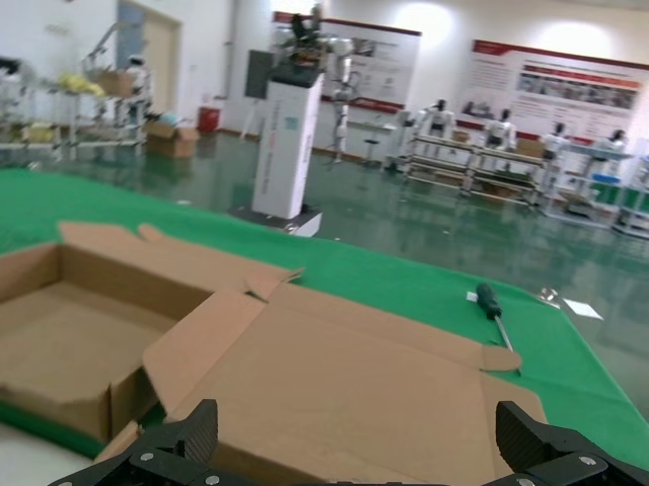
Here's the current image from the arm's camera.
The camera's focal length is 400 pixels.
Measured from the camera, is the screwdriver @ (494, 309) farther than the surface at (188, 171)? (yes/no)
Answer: No
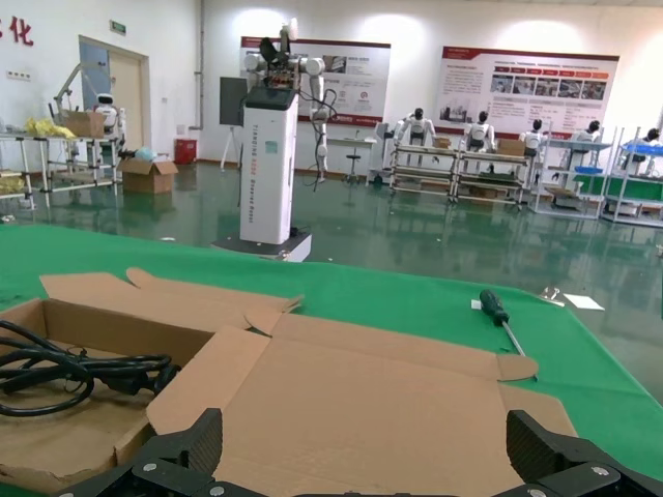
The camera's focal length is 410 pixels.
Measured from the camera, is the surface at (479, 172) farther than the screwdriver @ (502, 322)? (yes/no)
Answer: Yes
